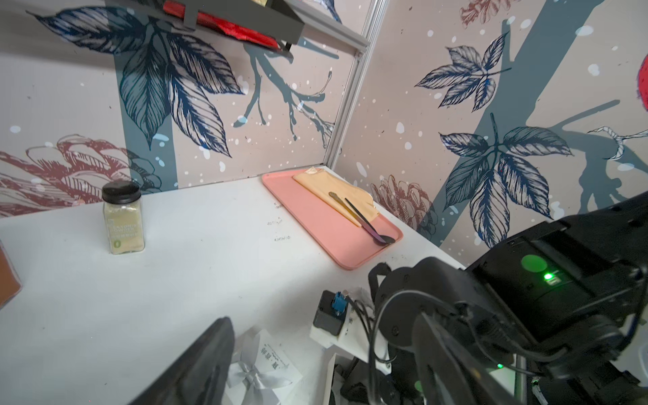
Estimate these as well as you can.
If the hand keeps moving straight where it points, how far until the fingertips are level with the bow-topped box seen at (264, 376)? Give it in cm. 8.3 centimetres
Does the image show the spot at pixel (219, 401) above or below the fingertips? below
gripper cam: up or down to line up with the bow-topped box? down
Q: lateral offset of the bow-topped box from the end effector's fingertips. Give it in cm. 6.6 centimetres to the left
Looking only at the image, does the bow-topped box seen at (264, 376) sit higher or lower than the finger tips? lower
